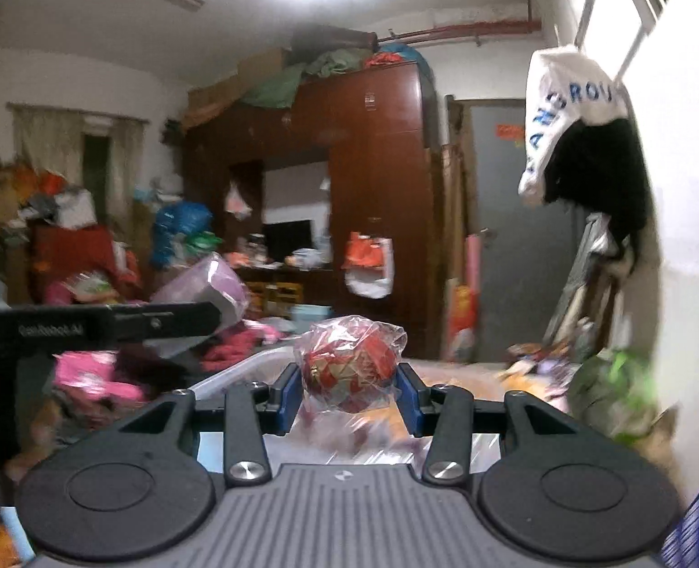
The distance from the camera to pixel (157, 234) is 302 centimetres.
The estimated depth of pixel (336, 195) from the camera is 254 centimetres.
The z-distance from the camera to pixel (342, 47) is 238 centimetres.
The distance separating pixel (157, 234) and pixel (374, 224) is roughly 221 centimetres.
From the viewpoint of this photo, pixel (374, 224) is 243 centimetres away.
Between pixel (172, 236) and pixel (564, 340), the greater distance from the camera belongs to pixel (172, 236).
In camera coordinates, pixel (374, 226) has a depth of 243 centimetres.
